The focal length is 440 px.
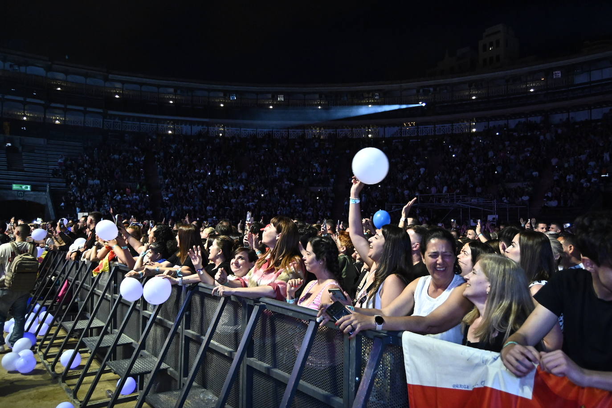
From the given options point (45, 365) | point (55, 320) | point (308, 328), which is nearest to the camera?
point (308, 328)

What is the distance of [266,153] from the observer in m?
31.9

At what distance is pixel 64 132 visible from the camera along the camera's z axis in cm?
3111

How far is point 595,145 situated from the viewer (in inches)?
904

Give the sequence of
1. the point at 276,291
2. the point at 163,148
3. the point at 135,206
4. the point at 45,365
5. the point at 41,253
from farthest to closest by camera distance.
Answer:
1. the point at 163,148
2. the point at 135,206
3. the point at 41,253
4. the point at 45,365
5. the point at 276,291

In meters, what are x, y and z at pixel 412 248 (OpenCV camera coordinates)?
(1.00, 0.41, 4.15)

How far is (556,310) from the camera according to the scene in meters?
2.08

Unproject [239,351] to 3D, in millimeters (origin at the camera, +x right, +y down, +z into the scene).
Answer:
(-495, 1104, 3324)

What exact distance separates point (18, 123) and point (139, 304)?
30.3 meters

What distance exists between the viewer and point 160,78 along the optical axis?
3475 cm

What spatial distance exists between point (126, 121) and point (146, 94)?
9.51 ft

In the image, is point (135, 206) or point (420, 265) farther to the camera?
point (135, 206)

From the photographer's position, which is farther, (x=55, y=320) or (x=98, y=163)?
(x=98, y=163)

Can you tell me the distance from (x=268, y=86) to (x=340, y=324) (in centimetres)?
3585

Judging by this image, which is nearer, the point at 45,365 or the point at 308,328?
the point at 308,328

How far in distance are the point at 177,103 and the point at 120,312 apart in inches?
1234

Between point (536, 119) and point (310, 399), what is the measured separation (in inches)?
1234

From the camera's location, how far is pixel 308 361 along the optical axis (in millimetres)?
2816

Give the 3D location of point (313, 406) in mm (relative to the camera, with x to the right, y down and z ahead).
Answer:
(49, 1267, 2783)

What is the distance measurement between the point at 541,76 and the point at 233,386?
3333 cm

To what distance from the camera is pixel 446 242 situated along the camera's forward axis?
3.02m

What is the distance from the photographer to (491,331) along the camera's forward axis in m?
2.29

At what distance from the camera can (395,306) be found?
2938 mm
